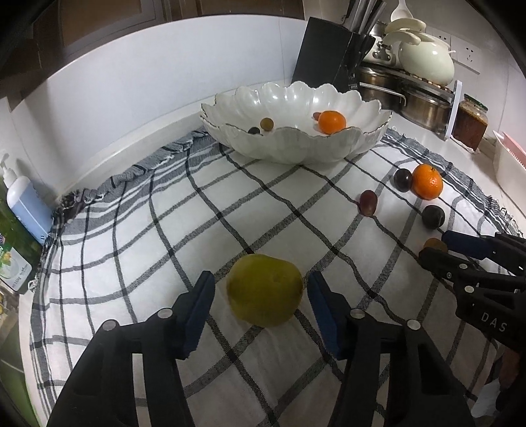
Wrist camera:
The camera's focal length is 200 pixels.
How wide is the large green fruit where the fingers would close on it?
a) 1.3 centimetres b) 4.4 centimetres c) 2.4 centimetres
b
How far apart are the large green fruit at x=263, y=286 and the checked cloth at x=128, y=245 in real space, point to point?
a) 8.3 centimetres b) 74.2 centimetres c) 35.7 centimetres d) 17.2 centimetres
d
